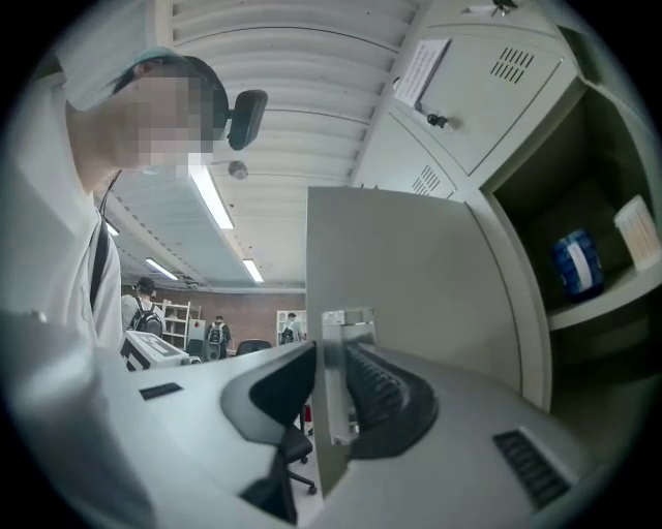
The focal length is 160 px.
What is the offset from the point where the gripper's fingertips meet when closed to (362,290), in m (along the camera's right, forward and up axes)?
(0.031, 0.018, 0.031)

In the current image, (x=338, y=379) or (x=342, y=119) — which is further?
(x=342, y=119)

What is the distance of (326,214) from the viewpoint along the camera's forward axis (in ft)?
0.472

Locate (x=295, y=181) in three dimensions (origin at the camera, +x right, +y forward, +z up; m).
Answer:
(-0.472, 1.775, 1.028)

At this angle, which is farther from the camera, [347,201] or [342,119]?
[342,119]

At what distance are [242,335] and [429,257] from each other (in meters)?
5.076

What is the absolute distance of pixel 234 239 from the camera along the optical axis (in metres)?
2.602

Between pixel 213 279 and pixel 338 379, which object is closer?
pixel 338 379

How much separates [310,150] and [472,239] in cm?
179.8

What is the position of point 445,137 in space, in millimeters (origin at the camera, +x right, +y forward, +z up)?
(216, 212, 244)

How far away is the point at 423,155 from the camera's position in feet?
0.911

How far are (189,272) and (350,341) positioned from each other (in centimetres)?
514.4

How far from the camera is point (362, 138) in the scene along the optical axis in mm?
1358

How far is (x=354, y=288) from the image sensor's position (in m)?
0.125

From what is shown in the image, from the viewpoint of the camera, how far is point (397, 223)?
14.9cm

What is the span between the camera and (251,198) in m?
1.906

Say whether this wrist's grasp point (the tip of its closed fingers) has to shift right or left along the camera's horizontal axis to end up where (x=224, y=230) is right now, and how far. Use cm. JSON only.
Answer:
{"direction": "left", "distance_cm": 180.2}

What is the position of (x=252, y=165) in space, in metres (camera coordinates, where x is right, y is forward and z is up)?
(-0.917, 1.490, 1.121)

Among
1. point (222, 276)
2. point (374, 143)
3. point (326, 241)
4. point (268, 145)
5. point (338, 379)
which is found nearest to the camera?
point (338, 379)

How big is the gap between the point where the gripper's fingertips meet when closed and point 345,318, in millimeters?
21

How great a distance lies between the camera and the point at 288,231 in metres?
2.627

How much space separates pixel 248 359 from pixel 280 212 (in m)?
2.415

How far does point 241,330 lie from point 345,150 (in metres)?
4.902

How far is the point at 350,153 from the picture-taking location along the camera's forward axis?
151.2 cm

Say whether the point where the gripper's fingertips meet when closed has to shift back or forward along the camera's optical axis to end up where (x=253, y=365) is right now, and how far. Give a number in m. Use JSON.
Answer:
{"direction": "back", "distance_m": 0.042}

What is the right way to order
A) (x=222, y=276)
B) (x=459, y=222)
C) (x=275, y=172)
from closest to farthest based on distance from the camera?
(x=459, y=222), (x=275, y=172), (x=222, y=276)

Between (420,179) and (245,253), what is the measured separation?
11.507ft
